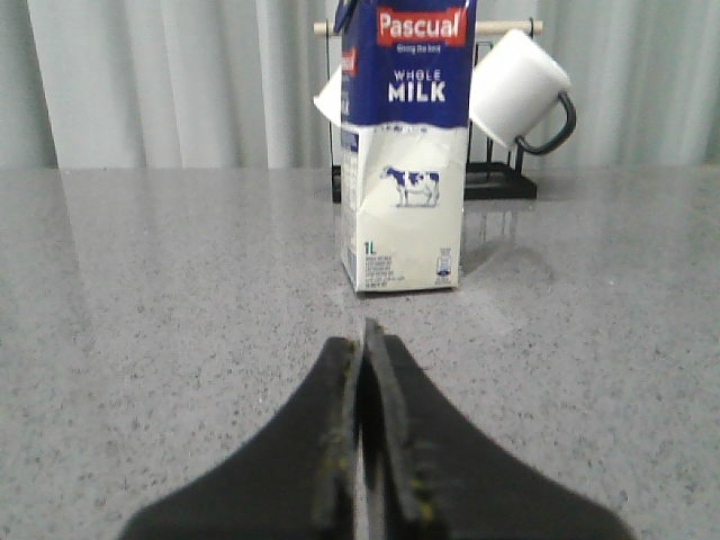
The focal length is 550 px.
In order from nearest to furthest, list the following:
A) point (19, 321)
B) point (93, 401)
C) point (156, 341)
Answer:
point (93, 401)
point (156, 341)
point (19, 321)

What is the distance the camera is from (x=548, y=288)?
38.5 centimetres

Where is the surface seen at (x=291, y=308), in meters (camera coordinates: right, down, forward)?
(-0.045, 0.042, 0.360)

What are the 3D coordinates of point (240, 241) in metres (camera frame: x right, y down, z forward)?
(-0.106, -0.003, 0.486)

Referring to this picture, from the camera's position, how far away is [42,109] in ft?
2.449

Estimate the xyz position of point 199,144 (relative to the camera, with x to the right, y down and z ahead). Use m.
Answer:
(-0.221, -0.137, 0.757)

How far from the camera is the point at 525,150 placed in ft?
1.849

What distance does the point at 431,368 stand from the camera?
293 millimetres

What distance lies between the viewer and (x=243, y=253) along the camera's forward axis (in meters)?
0.459

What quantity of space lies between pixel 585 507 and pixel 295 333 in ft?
0.908

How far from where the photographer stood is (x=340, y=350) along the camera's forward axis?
11.0 centimetres

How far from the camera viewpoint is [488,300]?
14.53 inches

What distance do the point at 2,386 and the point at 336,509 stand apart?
0.288m

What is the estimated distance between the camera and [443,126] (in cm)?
34.2

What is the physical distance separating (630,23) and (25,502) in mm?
790

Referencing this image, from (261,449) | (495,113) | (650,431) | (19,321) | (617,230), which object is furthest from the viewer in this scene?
(495,113)

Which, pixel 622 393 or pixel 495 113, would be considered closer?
pixel 622 393

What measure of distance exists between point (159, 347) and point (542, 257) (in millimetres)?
293

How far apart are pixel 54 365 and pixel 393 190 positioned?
216 millimetres

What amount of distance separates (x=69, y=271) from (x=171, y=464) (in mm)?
254

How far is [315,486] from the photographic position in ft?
0.209

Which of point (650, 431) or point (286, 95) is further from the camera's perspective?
point (286, 95)

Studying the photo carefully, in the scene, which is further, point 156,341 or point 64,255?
point 64,255
